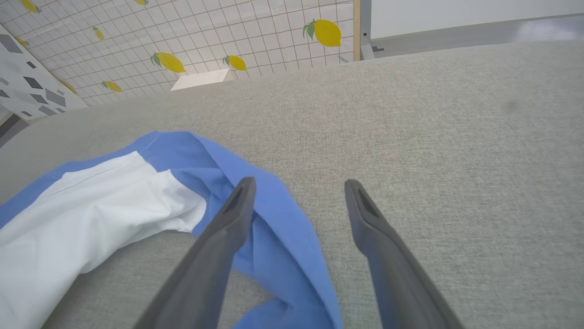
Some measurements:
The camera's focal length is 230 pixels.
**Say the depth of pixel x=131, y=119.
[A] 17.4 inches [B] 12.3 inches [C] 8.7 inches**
B

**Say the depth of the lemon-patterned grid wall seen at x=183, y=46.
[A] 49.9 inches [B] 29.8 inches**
B

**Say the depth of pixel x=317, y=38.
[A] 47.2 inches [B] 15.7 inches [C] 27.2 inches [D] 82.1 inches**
C

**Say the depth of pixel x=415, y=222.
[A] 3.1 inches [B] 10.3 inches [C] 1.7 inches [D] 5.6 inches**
D

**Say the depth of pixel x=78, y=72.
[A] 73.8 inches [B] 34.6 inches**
B

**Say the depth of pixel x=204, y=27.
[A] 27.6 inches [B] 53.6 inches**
A

